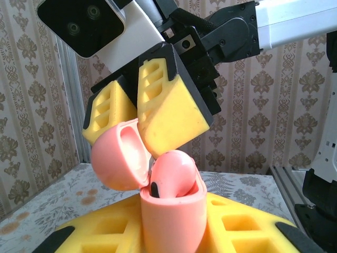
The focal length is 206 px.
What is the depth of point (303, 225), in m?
0.45
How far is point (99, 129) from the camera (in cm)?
11.5
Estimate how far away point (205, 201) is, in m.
0.06
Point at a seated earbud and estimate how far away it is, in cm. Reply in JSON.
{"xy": [176, 171], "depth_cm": 6.3}
